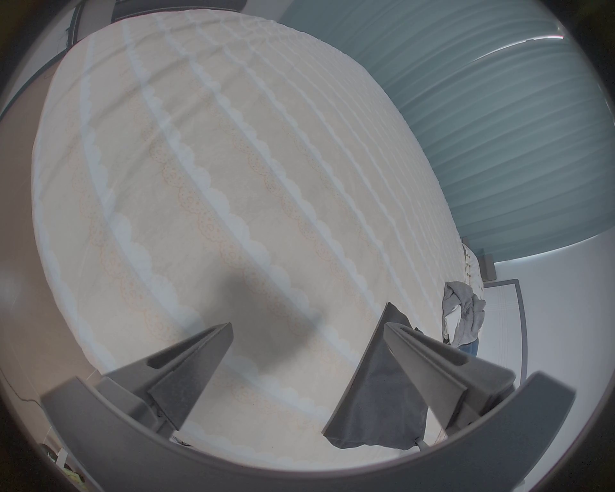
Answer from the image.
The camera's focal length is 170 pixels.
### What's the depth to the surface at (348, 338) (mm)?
179 mm

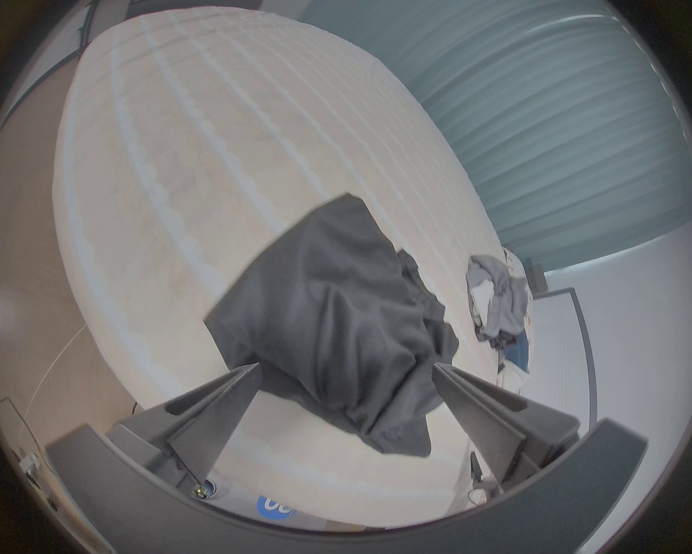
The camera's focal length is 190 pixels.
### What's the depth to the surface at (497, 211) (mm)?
1163 mm

